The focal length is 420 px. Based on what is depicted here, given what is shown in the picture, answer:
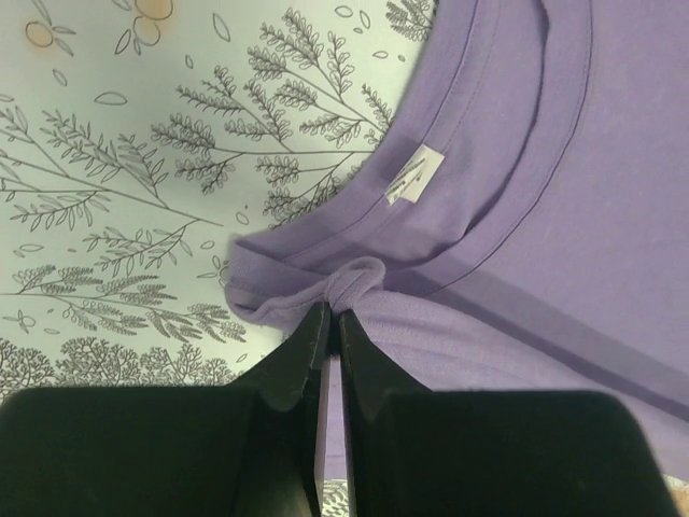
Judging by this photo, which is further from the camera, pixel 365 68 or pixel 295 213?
pixel 295 213

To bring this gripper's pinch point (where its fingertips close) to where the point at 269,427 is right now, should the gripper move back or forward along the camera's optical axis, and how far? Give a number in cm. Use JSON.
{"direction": "back", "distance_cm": 10.7}

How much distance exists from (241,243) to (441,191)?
3.81 inches

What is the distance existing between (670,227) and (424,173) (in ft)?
0.507

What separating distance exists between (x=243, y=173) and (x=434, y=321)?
0.363ft

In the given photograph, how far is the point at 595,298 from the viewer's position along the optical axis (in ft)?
0.826

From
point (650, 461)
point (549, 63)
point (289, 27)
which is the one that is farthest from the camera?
point (549, 63)

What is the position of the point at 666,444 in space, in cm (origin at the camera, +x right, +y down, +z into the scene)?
(24.3, 13.3, 30.6)

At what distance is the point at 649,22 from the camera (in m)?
0.181

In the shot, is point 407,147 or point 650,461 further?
point 407,147

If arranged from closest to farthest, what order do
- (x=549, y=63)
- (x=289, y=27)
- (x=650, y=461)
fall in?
(x=650, y=461) → (x=289, y=27) → (x=549, y=63)

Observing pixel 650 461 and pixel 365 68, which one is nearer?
pixel 650 461

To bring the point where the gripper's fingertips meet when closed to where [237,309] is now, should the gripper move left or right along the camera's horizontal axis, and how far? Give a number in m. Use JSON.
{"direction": "left", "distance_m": 0.048}

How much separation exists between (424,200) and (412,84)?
0.169 ft

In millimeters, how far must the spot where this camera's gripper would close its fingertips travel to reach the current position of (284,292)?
68

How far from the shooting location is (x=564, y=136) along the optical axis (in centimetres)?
19.9

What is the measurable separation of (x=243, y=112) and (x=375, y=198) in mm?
69

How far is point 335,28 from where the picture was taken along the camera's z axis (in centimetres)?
16.3

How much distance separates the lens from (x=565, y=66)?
18.4 cm

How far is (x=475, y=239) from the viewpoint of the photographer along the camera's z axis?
215 millimetres

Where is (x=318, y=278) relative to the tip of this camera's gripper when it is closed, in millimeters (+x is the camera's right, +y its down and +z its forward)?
(-8, -10, 61)

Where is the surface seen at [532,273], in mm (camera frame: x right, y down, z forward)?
(109, 6, 234)

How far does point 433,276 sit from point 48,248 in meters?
0.182

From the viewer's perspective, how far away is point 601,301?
254 millimetres

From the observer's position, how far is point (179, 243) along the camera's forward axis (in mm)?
193

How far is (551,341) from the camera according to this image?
0.265m

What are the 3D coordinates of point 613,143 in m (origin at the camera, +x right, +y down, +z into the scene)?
(0.136, -0.058, 0.204)
